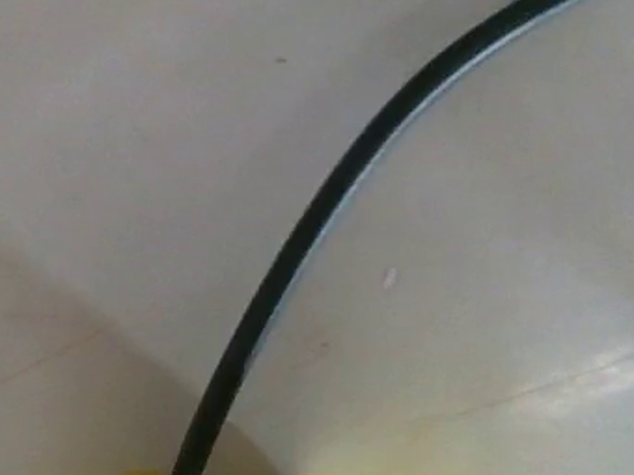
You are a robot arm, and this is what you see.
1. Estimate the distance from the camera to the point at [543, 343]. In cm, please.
About 8.7 centimeters.
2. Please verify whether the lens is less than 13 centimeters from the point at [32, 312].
Yes.
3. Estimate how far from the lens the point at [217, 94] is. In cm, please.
About 7.8 centimeters.
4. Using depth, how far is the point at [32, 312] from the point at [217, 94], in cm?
About 3.4 centimeters.
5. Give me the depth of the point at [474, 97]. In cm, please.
About 7.9 centimeters.
